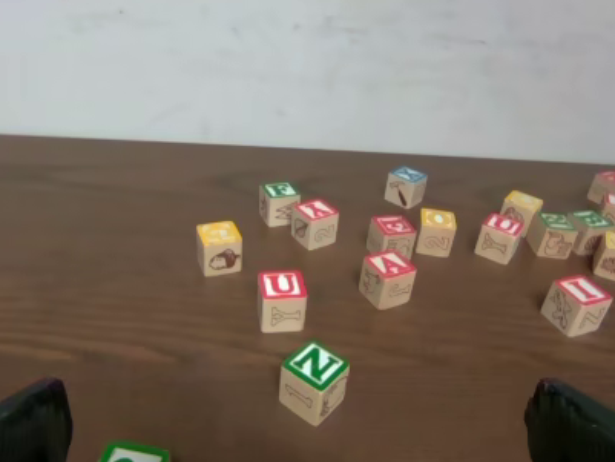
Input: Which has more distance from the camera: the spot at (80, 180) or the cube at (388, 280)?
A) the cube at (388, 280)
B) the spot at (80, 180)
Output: B) the spot at (80, 180)
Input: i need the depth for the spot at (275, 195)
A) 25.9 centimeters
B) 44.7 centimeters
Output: B) 44.7 centimeters
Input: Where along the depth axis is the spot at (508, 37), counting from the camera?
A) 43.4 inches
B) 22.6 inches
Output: B) 22.6 inches
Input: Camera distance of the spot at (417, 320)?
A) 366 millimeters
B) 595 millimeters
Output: A) 366 millimeters
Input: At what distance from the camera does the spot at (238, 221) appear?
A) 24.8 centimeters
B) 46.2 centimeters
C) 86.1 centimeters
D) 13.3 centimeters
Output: B) 46.2 centimeters
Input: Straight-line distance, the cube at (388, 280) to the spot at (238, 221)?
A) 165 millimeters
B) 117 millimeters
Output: A) 165 millimeters
